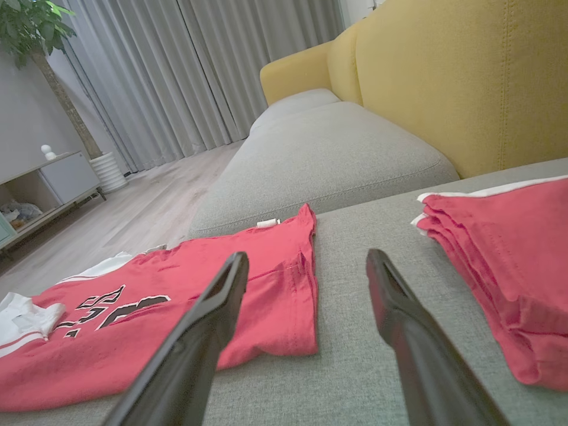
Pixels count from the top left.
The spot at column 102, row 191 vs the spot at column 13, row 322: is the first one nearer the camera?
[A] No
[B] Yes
A
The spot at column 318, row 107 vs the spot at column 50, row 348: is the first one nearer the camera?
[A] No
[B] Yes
A
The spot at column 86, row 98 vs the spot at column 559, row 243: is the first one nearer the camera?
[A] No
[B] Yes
A
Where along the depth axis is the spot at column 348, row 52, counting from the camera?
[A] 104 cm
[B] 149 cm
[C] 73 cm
B
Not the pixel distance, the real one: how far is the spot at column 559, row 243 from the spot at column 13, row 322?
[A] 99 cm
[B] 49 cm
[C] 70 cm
B
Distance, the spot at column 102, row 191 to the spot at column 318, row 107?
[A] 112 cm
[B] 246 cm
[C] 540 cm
B
